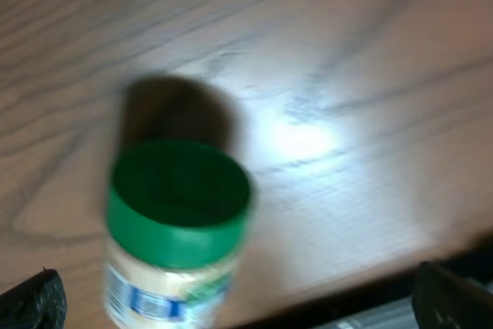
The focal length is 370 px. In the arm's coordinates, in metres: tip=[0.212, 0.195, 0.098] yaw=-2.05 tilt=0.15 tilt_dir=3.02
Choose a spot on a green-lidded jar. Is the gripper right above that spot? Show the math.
Green-lidded jar: at (181, 189)
Spot straight below the gripper: (221, 120)
Gap right in the image ~ -0.018 m
Gap up in the image ~ -0.008 m
Image right, in the arm's axes = (cos(yaw), sin(yaw)) = (cos(-2.05), sin(-2.05)) = (-0.461, -0.887)
Image up, in the arm's axes = (-sin(yaw), cos(yaw)) = (0.887, -0.461)
Move = gap right * image right + gap up * image up = -0.018 * (-0.461, -0.887) + (-0.008) * (0.887, -0.461) = (0.001, 0.020) m
Target = tip + move = (0.212, 0.195) + (0.001, 0.020) = (0.213, 0.215) m
Distance to move = sqrt(0.001**2 + 0.020**2) = 0.02002 m
Lined up (within 0.02 m)? 0.02002 >= 0.02, so no
